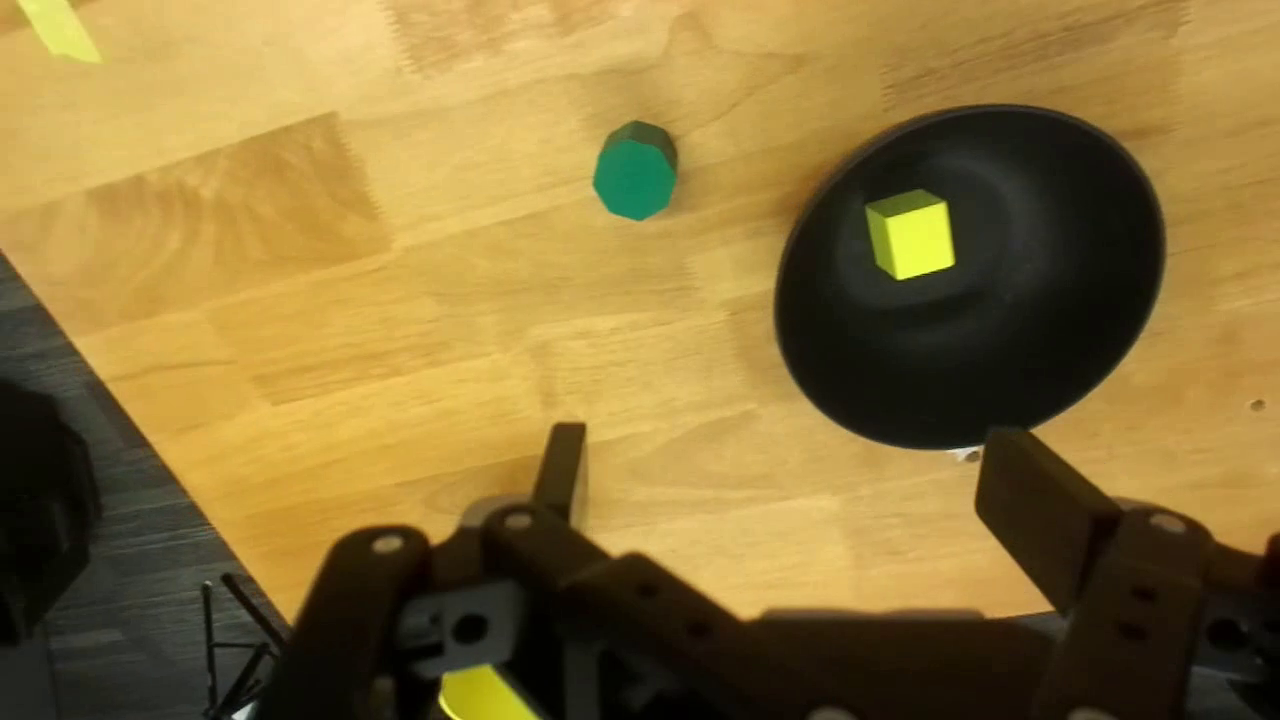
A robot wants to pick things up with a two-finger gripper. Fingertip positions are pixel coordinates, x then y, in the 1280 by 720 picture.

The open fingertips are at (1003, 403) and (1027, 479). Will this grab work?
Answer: No

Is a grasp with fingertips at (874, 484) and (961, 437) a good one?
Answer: No

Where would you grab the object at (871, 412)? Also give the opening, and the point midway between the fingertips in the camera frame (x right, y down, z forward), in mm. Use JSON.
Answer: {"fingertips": [[738, 238], [867, 279]], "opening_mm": 68, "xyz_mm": [80, -52, 363]}

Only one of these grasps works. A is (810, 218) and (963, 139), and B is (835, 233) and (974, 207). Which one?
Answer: B

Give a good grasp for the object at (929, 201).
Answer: [[850, 244], [958, 210]]

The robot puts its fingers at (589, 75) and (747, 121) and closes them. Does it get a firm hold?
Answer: No

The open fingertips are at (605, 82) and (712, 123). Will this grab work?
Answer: No

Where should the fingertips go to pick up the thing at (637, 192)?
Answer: [[582, 146], [695, 179]]

